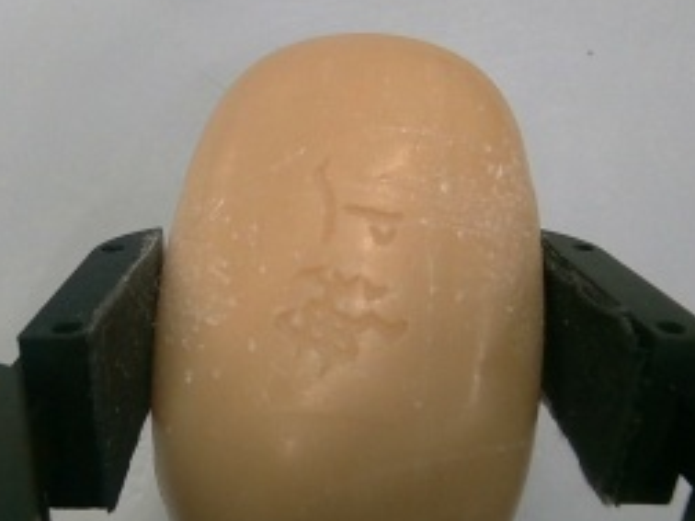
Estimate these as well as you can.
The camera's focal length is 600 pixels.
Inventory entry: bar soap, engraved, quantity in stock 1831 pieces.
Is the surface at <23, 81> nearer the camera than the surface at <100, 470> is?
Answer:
no
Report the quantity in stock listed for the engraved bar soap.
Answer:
The listed quantity in stock is 1831 pieces.
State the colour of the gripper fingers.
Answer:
Black
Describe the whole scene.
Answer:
A smooth, rounded, orange-tan object that looks like a bar of soap sits between two black gripper fingers. Its surface has engraved markings and is dotted with small pale flecks. The background is a plain light grey surface.
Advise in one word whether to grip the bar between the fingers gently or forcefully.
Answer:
Gently
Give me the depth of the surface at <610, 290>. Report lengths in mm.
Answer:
84 millimetres
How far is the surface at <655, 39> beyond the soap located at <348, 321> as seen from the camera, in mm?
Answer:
110 millimetres
